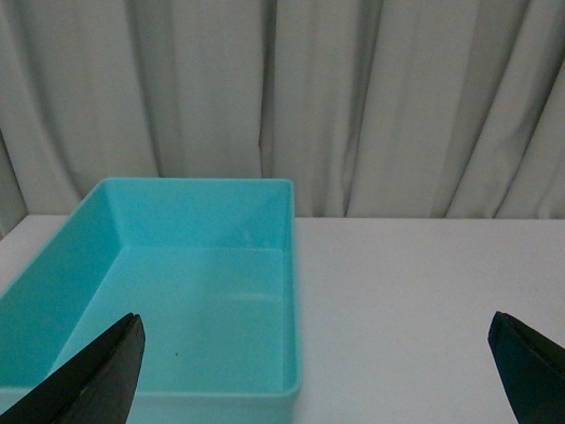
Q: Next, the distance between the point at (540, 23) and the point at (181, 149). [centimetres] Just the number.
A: 47.4
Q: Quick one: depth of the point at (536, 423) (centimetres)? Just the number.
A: 8.6
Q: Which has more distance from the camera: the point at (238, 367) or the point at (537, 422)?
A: point at (238, 367)
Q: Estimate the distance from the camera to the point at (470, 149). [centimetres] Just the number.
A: 62.6
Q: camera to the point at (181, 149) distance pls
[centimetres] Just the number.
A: 59.8
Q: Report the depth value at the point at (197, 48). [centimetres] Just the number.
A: 53.0
